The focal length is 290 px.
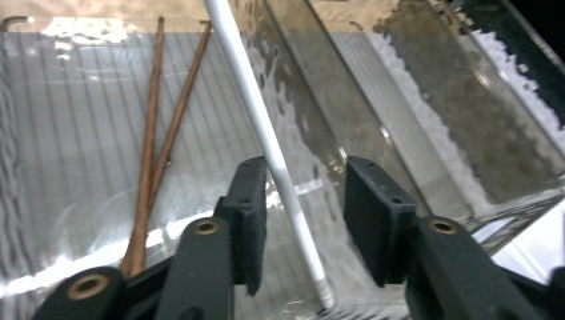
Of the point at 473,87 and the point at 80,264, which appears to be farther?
the point at 473,87

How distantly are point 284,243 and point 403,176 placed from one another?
0.089 metres

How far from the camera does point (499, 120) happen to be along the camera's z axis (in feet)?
0.823

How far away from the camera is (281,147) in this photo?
206 millimetres

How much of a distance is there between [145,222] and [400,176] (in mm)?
152

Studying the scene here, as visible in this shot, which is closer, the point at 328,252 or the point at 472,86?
the point at 328,252

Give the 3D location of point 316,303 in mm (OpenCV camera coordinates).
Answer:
(22, 94, 189)

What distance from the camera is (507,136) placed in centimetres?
24.8

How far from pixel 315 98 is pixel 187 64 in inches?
4.83

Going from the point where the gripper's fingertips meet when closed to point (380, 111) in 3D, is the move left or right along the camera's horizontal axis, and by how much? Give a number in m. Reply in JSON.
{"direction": "right", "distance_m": 0.092}

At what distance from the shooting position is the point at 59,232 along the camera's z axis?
0.502 feet

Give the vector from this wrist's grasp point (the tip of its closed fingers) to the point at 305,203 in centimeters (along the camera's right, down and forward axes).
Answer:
(0.6, 2.1, 7.9)

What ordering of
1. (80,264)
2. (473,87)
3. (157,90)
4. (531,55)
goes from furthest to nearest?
(531,55), (473,87), (157,90), (80,264)

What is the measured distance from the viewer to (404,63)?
31.6 centimetres

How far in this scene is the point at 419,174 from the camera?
0.280 metres

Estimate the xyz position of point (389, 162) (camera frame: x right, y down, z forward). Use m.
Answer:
(0.065, 0.001, 0.174)

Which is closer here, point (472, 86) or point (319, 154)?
point (319, 154)

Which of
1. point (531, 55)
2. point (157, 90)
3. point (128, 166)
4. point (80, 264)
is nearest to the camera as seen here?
point (80, 264)

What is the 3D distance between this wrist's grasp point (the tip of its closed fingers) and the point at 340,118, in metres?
0.101

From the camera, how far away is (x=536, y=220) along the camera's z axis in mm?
191

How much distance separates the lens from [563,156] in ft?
0.823

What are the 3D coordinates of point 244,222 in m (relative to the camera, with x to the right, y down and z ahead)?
(-0.010, 0.016, 0.074)

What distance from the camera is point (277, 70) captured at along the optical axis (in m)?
0.190

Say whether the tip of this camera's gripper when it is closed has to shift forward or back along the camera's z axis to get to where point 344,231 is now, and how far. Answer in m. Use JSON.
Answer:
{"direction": "forward", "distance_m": 0.055}

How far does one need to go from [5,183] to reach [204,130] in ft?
0.368

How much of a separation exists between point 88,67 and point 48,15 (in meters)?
0.049

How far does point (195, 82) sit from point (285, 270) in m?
0.156
